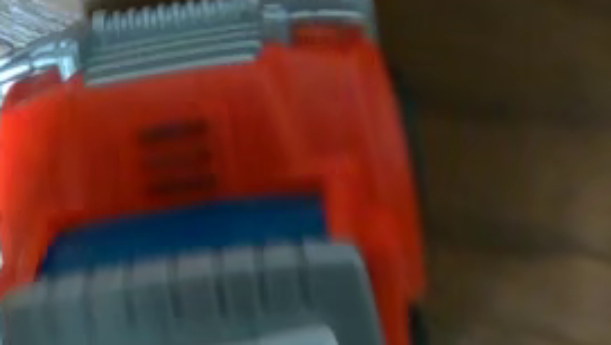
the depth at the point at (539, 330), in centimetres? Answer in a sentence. The point at (539, 330) has a depth from the camera of 15.0 cm.
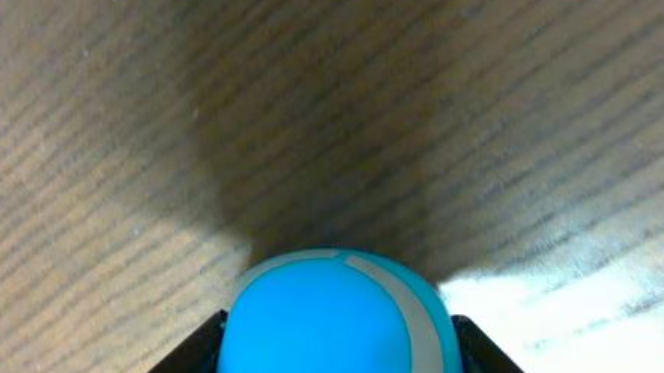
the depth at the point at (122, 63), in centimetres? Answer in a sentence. The point at (122, 63) has a depth from the camera of 10.3 cm.
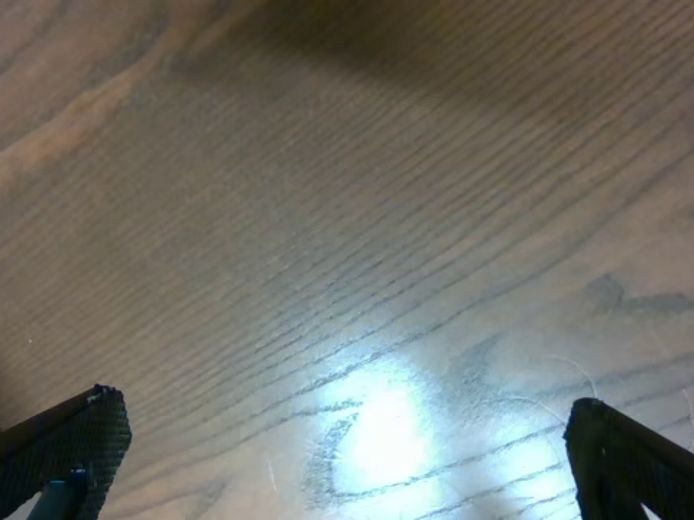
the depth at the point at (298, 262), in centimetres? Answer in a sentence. The point at (298, 262) has a depth from the camera of 22.1 cm.
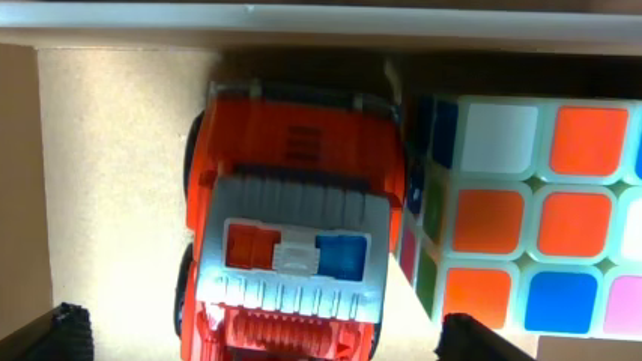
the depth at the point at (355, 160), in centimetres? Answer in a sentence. The point at (355, 160) has a depth from the camera of 11.8 cm.
